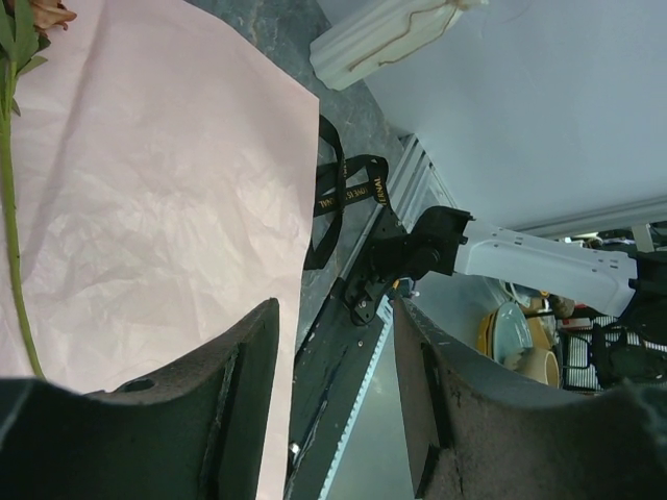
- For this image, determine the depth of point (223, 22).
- roughly 45.1 centimetres
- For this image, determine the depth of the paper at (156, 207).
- roughly 37.8 centimetres
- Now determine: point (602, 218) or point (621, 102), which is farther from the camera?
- point (602, 218)
